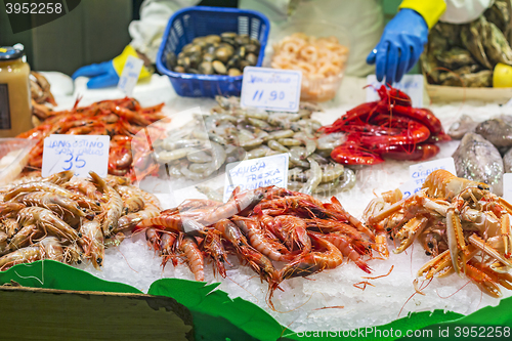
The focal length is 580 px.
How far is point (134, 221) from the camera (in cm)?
107.1
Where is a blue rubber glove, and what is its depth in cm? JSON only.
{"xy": [399, 46], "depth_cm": 145.0}
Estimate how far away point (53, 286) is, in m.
0.97
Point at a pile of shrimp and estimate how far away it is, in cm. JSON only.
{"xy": [261, 233], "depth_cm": 100.7}
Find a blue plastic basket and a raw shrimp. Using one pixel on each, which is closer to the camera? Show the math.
Blue plastic basket: at (207, 27), depth ≈ 175.7 cm
Raw shrimp: at (110, 205), depth ≈ 107.3 cm
Comparison: 107.3 < 175.7
Closer to the camera: raw shrimp
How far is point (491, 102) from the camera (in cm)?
158.2
